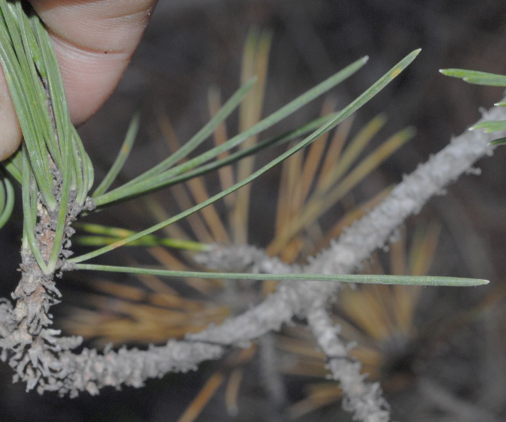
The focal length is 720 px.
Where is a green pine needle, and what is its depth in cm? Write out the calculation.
Location: (297, 276)
Edge pixels: (78, 267), (485, 282)
Apparent size = sqrt((485 - 78)^2 + (282 - 267)^2) = 407 px
True size: about 5.3 cm
Distance = focal length * true size / apparent size = 720 * 5.3 / 407 = 9.4 cm
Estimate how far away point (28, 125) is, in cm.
10.2
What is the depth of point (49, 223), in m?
0.108
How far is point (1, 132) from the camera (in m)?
0.122
